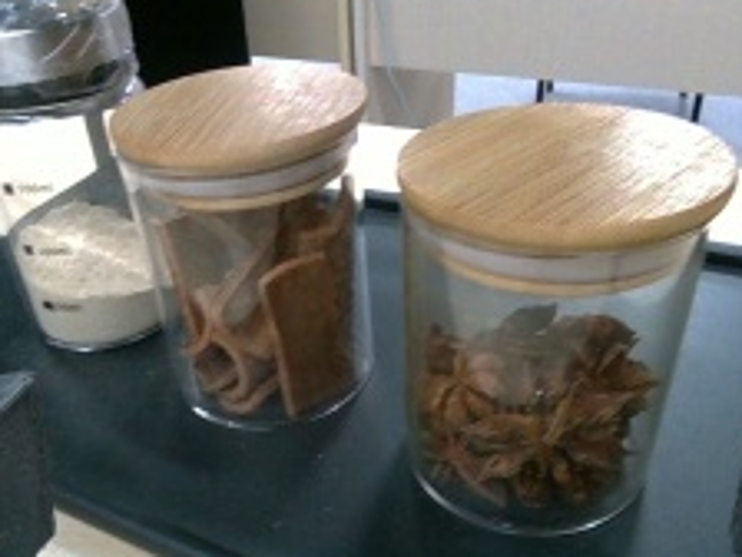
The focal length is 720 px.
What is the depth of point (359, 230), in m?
0.207
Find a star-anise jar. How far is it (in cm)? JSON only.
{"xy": [561, 193], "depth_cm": 13.5}
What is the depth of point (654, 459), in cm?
19.4
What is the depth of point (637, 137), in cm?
15.3
